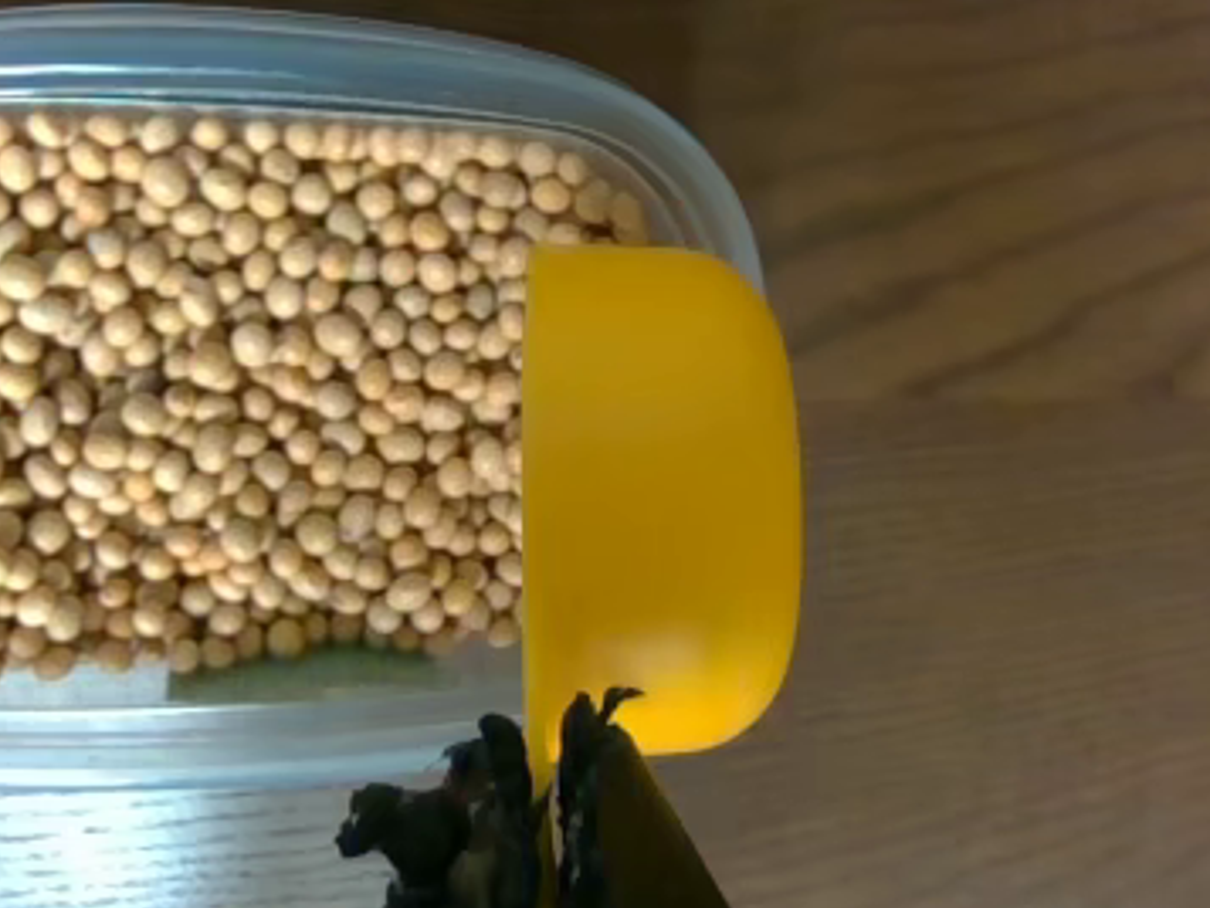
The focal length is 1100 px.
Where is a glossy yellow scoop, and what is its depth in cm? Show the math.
Location: (662, 445)
Opposite edges: (523, 514), (798, 514)
Apparent size = 798 - 523 = 275 px
Actual size ≈ 2.8 cm
Distance = focal length × actual size / apparent size = 1100 × 2.8 / 275 = 11.2 cm
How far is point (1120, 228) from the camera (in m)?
0.270
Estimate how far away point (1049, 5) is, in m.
0.250
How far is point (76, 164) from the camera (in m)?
0.173
